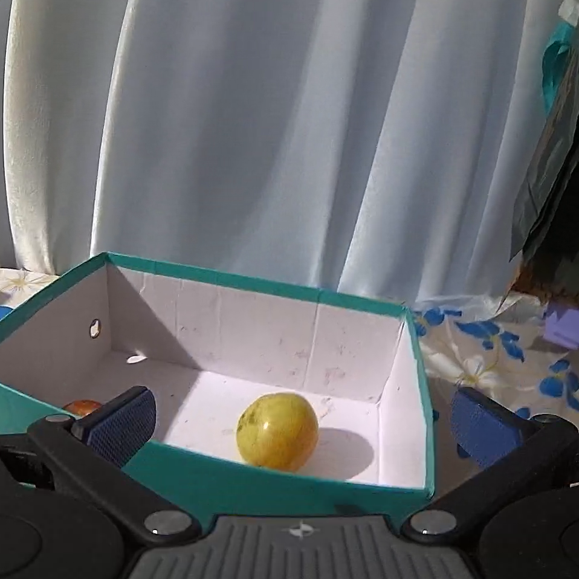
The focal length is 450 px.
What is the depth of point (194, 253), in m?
0.594
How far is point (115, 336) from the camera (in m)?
0.434
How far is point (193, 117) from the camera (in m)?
0.505
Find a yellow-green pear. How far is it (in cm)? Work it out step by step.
Location: (276, 431)
Edges: (237, 421), (318, 439)
Size in pixels = √((318 - 237)² + (439 - 421)²) = 83 px
Actual size ≈ 6.2 cm
Depth = focal length × actual size / size in pixels = 450 × 6.2 / 83 = 33.6 cm
